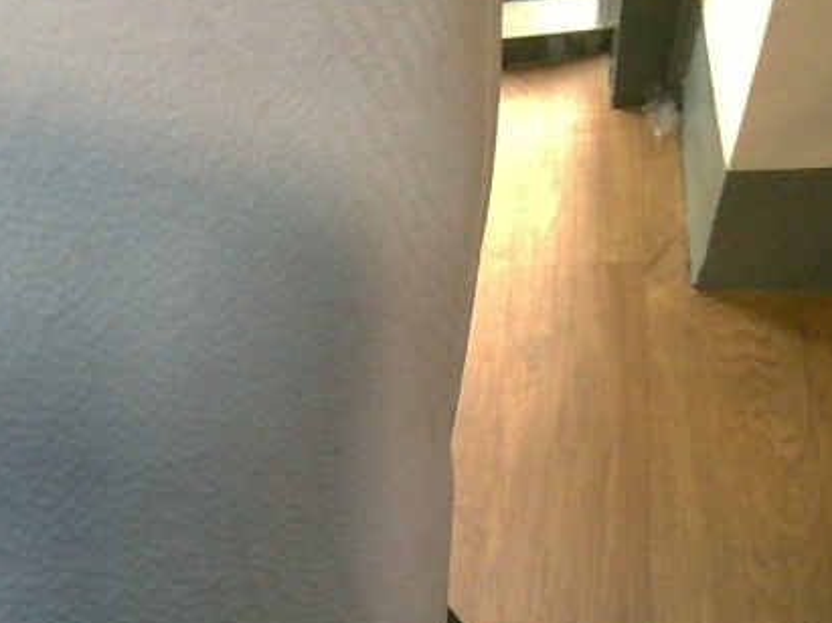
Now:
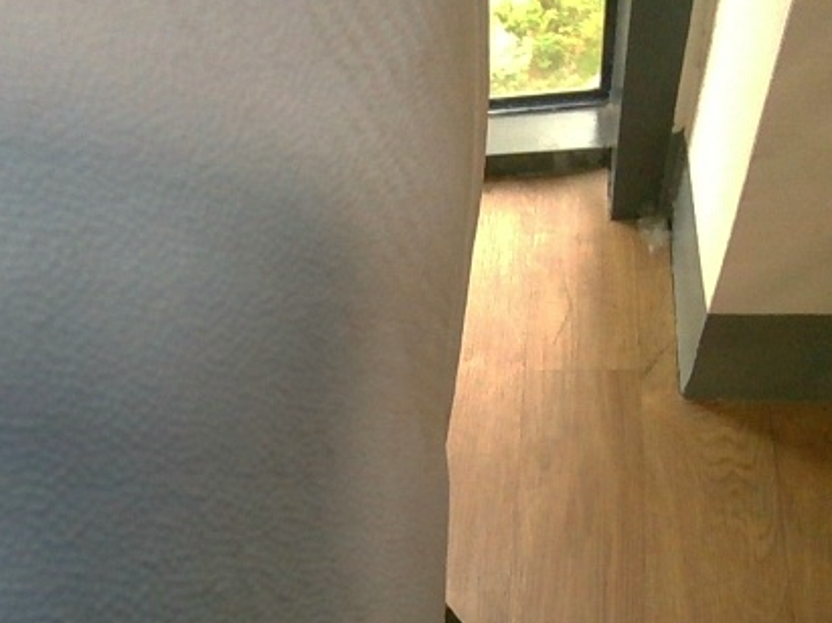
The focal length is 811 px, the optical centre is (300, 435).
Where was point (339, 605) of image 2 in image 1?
moved
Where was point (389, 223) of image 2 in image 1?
moved
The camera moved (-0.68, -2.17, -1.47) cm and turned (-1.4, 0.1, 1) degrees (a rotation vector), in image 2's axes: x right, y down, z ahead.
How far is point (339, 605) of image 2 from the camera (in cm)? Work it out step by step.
Same point in image 1: it moved, so can't triangulate
Estimated depth ≈ 6.8 cm
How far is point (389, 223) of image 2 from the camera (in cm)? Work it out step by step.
Same point in image 1: it moved, so can't triangulate
Estimated depth ≈ 7.0 cm
